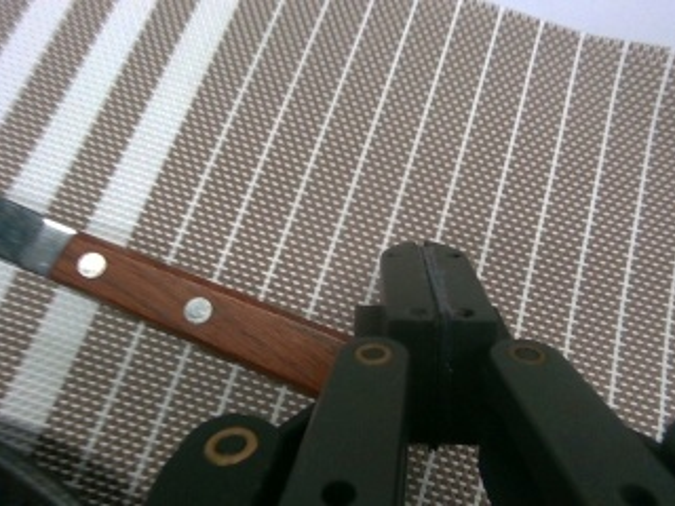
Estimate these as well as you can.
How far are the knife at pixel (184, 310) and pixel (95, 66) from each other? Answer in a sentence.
The distance from the knife at pixel (184, 310) to pixel (95, 66) is 0.078 metres.
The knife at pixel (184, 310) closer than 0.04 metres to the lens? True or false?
False
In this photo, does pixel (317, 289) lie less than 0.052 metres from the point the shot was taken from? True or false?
False
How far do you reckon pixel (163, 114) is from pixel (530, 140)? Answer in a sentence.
The 3D distance between pixel (163, 114) and pixel (530, 140) comes to 0.104 metres.
